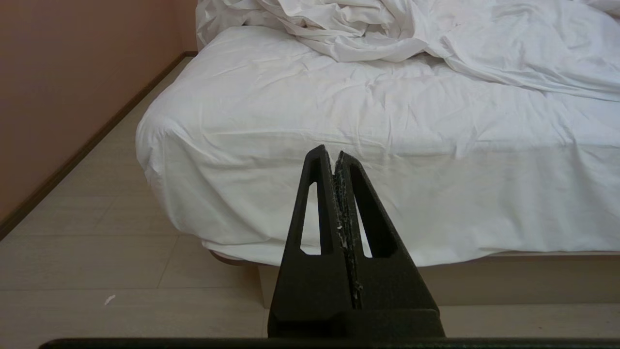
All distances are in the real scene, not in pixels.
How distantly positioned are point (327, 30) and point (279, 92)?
274 millimetres

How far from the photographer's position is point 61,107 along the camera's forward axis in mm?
1234

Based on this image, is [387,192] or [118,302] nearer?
[387,192]

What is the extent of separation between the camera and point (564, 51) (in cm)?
56.1

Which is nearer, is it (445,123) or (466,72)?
(445,123)

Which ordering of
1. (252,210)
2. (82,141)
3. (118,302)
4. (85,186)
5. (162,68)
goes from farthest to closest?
(162,68)
(82,141)
(85,186)
(118,302)
(252,210)

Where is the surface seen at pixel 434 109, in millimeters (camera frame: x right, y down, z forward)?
(197, -107, 495)

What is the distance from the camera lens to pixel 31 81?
3.624 ft

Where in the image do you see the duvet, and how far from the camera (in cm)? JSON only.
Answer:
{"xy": [435, 33], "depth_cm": 61.7}

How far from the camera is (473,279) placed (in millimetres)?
745

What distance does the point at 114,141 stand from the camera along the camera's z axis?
1.464m

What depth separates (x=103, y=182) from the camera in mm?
1216

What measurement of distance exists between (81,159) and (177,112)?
3.740ft

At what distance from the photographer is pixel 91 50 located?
4.616 ft

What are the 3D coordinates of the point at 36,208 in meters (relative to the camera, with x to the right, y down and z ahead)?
(-0.964, 0.108, 1.101)

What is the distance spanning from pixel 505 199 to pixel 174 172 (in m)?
0.539

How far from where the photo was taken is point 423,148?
470 mm

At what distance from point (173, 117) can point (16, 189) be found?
0.962 meters
